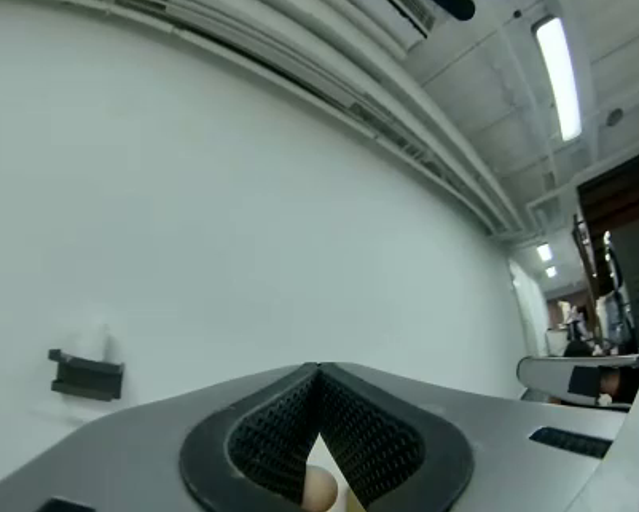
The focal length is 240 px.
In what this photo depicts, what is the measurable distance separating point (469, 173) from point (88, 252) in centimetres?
253.2

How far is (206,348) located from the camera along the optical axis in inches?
24.09

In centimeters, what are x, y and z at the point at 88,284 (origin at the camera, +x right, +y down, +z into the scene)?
(-58.8, 8.1, 47.0)

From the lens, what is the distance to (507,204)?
2237mm

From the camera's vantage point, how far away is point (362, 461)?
7.5 cm

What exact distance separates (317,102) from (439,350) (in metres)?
1.600

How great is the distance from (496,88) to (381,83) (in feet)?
3.334

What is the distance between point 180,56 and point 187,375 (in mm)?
1372

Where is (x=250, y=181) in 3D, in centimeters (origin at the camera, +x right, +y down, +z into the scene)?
(-26.8, -29.3, 89.3)

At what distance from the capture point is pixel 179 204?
0.690m

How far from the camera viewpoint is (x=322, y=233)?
1.034 metres

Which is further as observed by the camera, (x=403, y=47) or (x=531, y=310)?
(x=531, y=310)

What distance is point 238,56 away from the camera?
957 millimetres

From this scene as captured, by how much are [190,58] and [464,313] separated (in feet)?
7.802

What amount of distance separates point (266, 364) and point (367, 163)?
4.352ft

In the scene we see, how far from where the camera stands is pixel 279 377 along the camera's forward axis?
0.094m

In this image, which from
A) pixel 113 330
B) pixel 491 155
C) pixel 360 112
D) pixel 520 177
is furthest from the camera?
pixel 520 177

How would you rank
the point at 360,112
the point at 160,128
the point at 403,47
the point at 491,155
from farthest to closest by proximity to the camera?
1. the point at 491,155
2. the point at 360,112
3. the point at 403,47
4. the point at 160,128

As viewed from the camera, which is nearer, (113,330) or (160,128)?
(113,330)

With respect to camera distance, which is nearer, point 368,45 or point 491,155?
point 368,45

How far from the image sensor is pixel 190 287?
2.096ft

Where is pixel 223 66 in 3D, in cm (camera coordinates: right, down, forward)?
(-50.5, -100.7, 101.4)

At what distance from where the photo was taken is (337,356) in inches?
34.17
